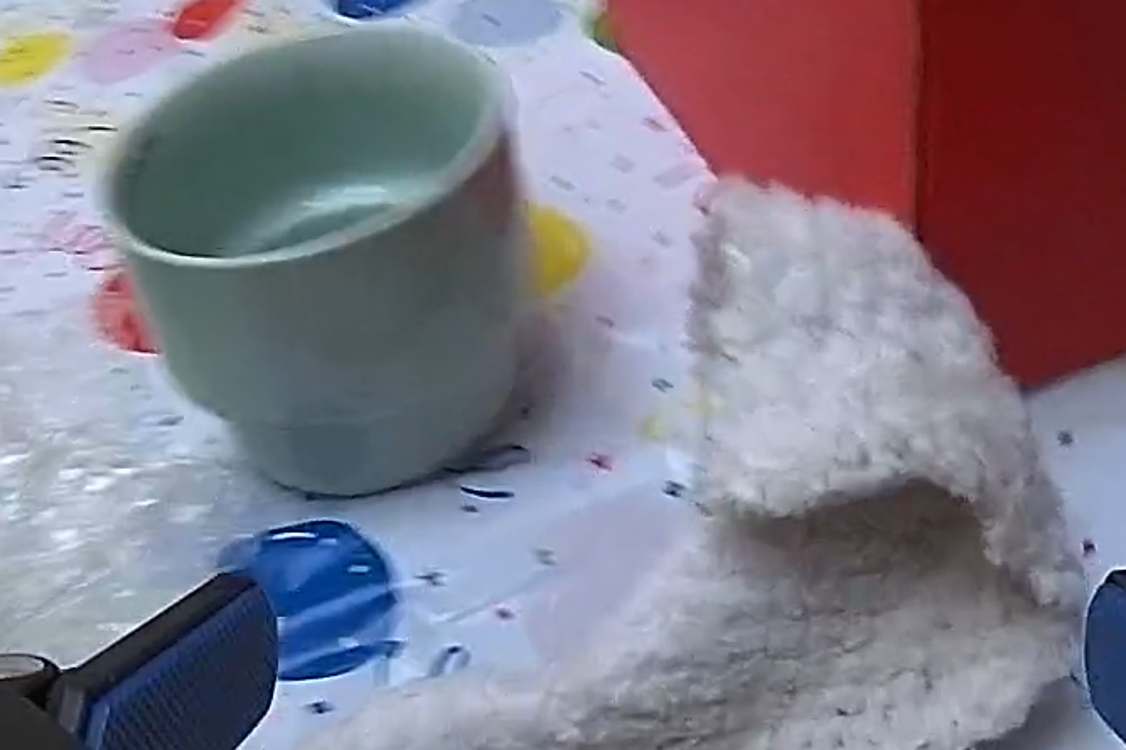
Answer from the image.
Should a person facing the camera turn right to look at the pale green cup? Answer in JSON.
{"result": "yes"}
To slide the white fluffy cloth located at [868, 602] toward the centre of the photo, which side of it should I push, right or left? Answer in JSON.
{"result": "right"}
